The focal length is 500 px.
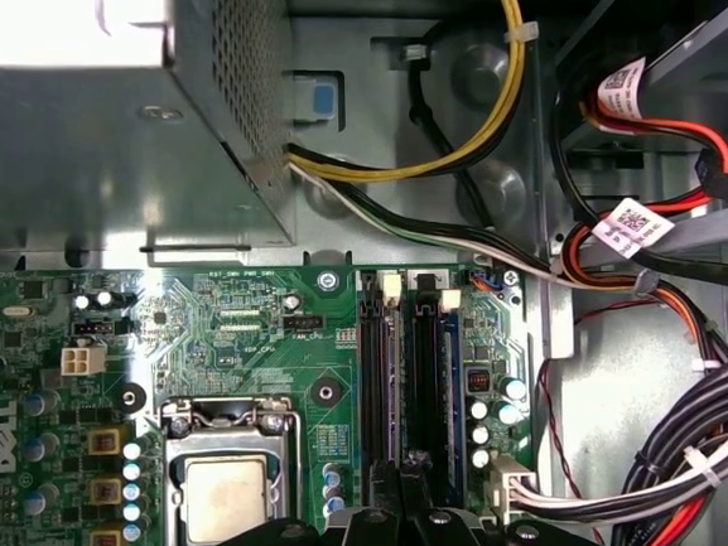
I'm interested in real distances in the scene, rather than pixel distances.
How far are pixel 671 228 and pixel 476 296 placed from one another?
0.270 ft

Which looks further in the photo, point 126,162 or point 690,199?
point 690,199

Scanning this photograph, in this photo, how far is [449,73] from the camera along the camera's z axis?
8.60 inches

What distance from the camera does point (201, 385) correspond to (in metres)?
0.191

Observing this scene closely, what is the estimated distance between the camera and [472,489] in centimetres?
18.4

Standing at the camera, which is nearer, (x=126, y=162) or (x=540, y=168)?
(x=126, y=162)

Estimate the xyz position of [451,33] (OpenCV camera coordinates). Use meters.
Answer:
(0.038, -0.104, 0.219)

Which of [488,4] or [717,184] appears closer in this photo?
[717,184]

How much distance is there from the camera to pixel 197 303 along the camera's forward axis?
0.638 ft

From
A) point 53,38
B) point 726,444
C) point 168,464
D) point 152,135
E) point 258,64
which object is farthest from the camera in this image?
point 168,464

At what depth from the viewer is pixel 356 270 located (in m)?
0.198

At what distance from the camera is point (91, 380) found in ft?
0.622

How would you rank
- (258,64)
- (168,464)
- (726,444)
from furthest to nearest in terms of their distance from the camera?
(168,464), (726,444), (258,64)

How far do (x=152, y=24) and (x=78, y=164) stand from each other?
45mm

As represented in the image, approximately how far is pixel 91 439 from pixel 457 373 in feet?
0.444

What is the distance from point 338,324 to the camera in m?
0.196

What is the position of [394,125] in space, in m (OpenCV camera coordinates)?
(0.013, -0.063, 0.215)

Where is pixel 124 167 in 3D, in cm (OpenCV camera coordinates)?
(-4.5, -2.0, 9.3)

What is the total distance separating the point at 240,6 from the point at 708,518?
26.6 cm

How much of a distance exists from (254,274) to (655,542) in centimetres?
16.1

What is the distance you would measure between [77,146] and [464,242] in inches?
5.65

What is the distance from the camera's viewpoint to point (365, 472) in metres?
0.188

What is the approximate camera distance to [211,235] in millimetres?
174
